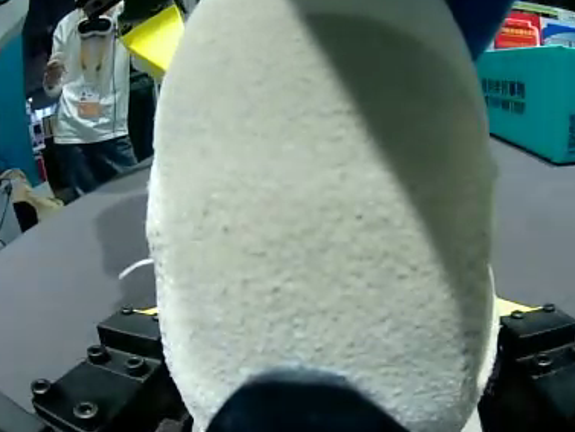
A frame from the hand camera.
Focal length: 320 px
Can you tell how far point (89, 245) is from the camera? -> The z-distance from the camera to point (89, 245) is 253 mm.
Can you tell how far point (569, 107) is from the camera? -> The z-distance from the camera to point (569, 107) is 240 mm.
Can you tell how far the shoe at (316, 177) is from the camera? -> The z-distance from the camera to the shoe at (316, 177) is 46 mm.
